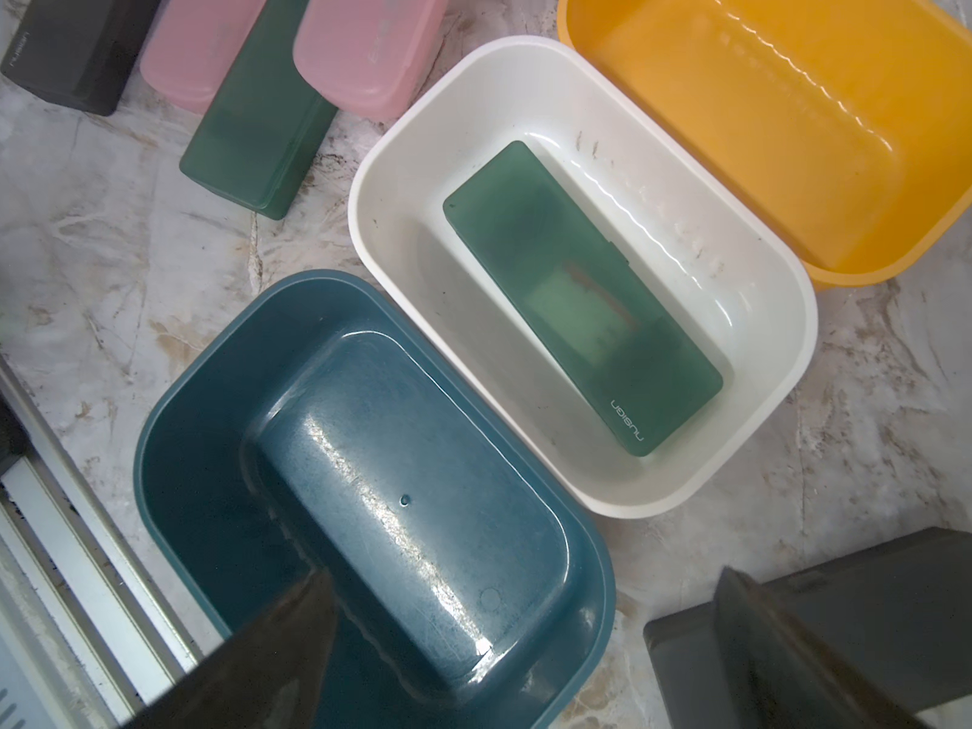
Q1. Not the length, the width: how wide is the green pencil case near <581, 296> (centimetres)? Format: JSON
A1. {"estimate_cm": 7.1}

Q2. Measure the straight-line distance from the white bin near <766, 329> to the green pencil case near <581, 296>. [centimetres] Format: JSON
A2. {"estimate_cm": 10.6}

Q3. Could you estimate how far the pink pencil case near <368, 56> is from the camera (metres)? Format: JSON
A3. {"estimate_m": 0.261}

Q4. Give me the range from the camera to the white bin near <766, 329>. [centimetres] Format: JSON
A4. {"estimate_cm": 22.9}

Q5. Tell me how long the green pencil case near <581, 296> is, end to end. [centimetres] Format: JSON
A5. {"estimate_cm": 19.4}

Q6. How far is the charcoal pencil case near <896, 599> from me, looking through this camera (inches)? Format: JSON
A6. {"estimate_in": 8.8}

